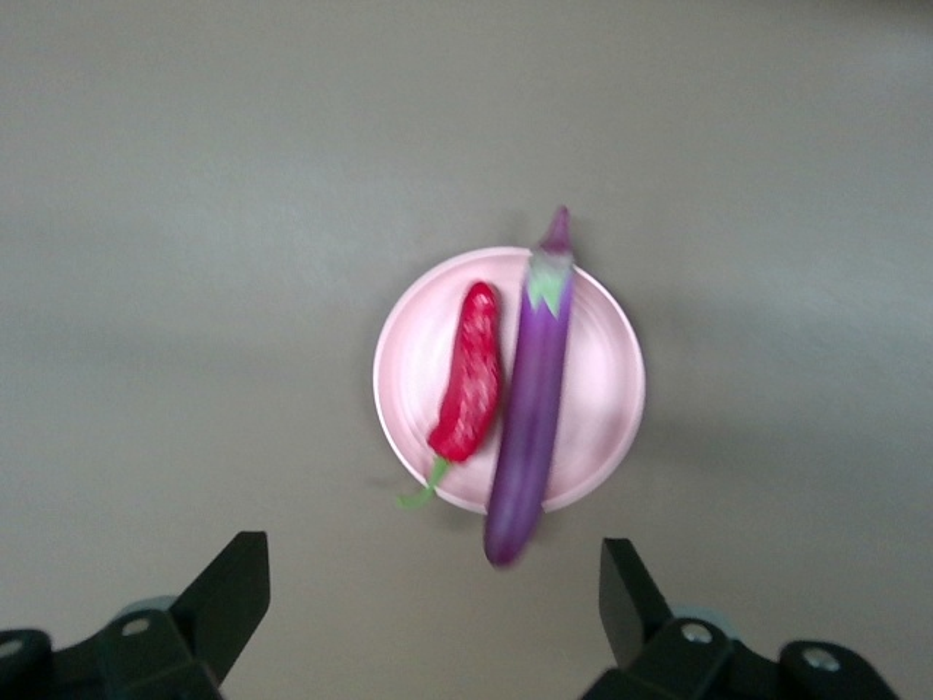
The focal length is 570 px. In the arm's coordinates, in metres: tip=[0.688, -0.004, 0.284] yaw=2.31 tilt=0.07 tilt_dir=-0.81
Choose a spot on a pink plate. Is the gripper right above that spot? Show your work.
Pink plate: pixel (605, 366)
Where the gripper would land: (482, 412)
Gap right in the picture ≈ 0.091 m
Gap up in the picture ≈ 0.028 m
Picture right, in the arm's axes = (cos(yaw), sin(yaw)) = (cos(2.31), sin(2.31)) = (-0.674, 0.739)
Picture up, in the arm's axes = (-sin(yaw), cos(yaw)) = (-0.739, -0.674)
Move = gap right · picture right + gap up · picture up = 0.091 · (-0.674, 0.739) + 0.028 · (-0.739, -0.674) = (-0.082, 0.048) m
New position = tip + move = (0.688, -0.004) + (-0.082, 0.048) = (0.606, 0.044) m
Distance to move = √((-0.082)² + 0.048²) = 0.095 m
Lined up (within 0.02 m)? 0.095 ≥ 0.02, so no
